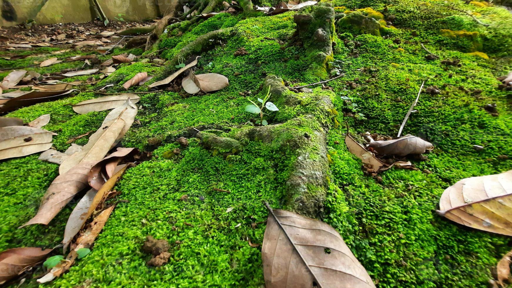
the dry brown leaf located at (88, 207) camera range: 0.364 m
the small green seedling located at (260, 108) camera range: 0.496 m
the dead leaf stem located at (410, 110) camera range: 0.472 m
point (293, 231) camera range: 0.300 m
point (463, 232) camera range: 0.314 m
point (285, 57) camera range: 0.678 m
